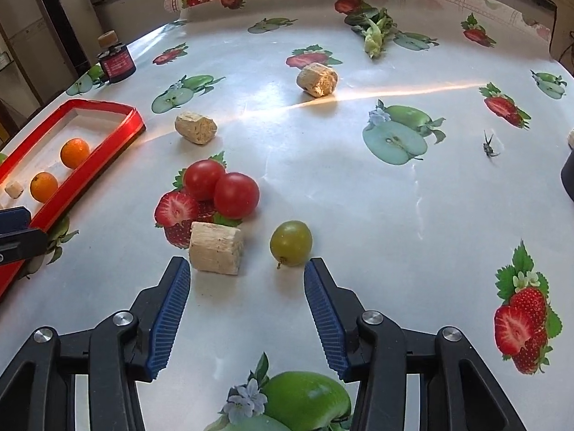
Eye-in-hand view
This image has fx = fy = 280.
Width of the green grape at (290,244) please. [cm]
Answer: Best guess: 2.6 centimetres.
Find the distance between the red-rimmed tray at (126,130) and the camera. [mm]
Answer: Roughly 283 millimetres.
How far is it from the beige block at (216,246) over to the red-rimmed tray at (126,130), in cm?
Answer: Roughly 19.0 centimetres.
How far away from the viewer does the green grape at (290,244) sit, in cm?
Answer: I'd say 16.2 centimetres.
